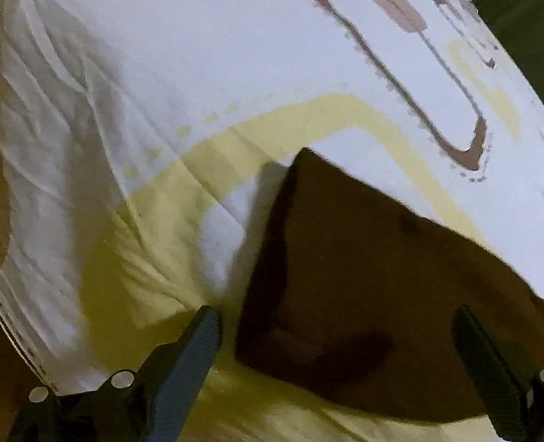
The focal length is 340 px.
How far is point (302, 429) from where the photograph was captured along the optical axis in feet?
0.338

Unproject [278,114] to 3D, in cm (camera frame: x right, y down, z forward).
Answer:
(0.2, -4.8, 14.6)

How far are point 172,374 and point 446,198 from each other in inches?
7.50

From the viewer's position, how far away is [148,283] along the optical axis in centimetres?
10.3

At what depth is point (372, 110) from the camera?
0.192m

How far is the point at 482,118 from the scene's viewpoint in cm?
34.1

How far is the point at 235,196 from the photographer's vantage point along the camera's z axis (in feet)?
0.390

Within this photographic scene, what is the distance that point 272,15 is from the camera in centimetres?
18.1

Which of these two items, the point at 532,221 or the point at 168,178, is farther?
the point at 532,221

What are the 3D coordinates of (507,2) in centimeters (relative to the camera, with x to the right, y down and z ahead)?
(173.2, -176.0, 172.4)

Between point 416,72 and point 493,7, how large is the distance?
8.833 ft

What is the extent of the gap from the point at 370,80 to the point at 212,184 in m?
0.151

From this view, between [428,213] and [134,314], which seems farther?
[428,213]

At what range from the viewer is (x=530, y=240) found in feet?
0.858

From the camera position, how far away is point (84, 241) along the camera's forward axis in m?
0.101

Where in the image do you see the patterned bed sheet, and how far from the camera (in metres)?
(169, 44), 0.129 metres

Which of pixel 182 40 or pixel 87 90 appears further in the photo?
pixel 182 40

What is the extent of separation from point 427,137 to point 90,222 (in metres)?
0.215
